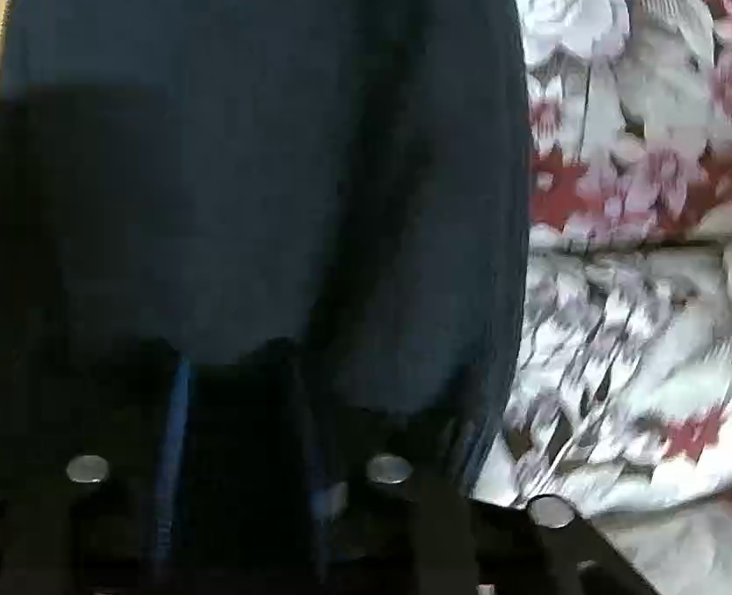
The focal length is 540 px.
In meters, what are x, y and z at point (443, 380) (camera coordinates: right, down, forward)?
(0.017, 0.018, 0.116)

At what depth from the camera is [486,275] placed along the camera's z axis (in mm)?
115

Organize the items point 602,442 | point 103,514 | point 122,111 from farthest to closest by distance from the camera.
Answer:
point 122,111 → point 602,442 → point 103,514

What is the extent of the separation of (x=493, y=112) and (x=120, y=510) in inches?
4.28

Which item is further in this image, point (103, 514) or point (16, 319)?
point (16, 319)

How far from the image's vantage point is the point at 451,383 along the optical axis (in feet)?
0.38

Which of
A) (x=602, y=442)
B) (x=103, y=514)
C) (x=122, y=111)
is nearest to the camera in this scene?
(x=103, y=514)

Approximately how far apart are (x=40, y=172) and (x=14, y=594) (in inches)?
4.92

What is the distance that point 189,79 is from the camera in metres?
0.13

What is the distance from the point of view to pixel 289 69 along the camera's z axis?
12.4 centimetres

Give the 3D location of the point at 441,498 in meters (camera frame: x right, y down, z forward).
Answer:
(0.012, 0.030, 0.077)

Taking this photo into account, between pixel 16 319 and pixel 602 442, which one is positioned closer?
pixel 602 442

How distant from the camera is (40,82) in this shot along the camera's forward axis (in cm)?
13.3

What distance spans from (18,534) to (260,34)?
4.78 inches

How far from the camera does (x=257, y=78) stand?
12.4 centimetres

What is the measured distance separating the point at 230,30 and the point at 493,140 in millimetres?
71

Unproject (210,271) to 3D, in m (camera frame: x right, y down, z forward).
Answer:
(-0.037, -0.006, 0.126)

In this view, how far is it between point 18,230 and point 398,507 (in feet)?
0.44

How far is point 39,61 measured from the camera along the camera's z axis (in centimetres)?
13.3

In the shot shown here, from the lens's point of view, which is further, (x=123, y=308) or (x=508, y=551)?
(x=123, y=308)

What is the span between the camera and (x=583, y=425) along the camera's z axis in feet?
0.36

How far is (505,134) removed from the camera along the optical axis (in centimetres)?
11.8
